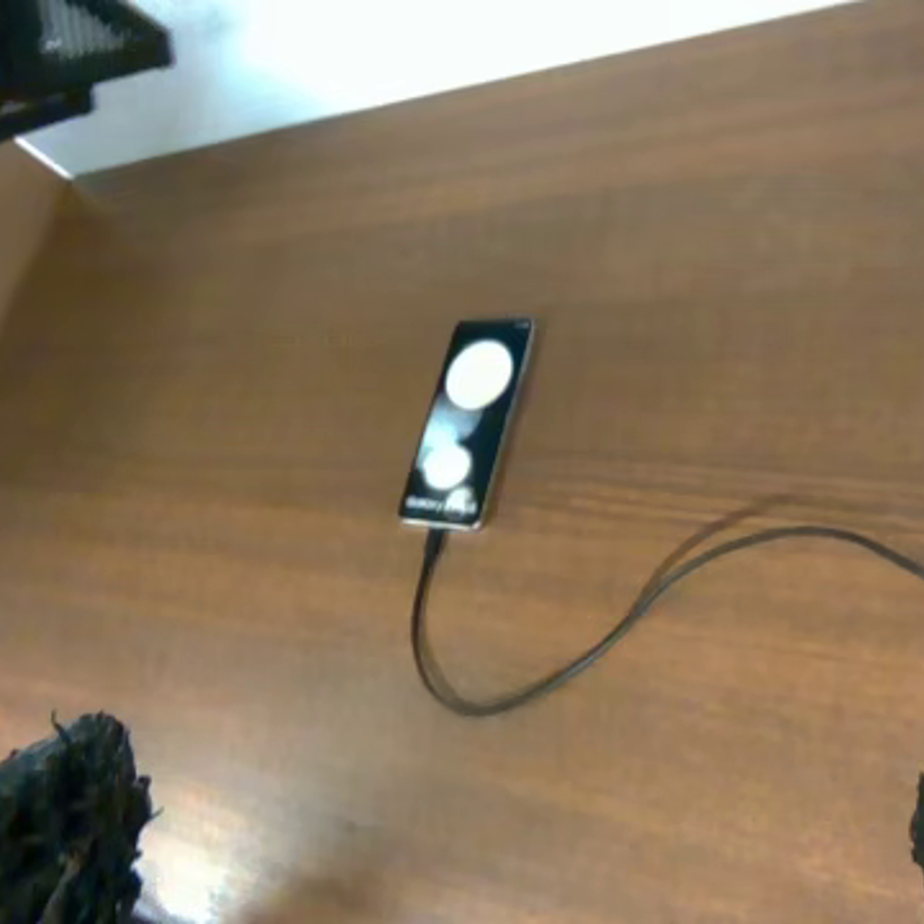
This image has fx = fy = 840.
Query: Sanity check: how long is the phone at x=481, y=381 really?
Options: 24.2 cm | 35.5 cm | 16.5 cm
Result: 16.5 cm
